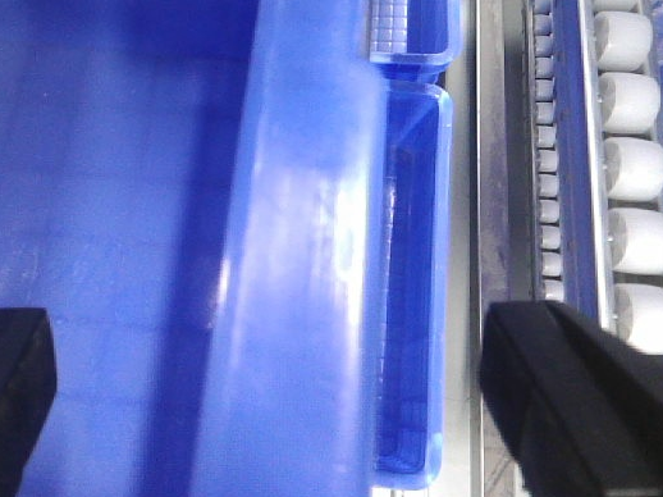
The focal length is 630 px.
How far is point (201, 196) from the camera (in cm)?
28.2
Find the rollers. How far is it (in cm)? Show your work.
Position in the image: (630, 67)
Endpoints: (623, 12), (623, 71)
Apparent size = 71 - 12 = 59 px
True size: about 3.2 cm
Distance from the camera = focal length * true size / apparent size = 630 * 3.2 / 59 = 34.2 cm
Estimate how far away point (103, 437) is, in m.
0.250
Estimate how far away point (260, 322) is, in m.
0.115
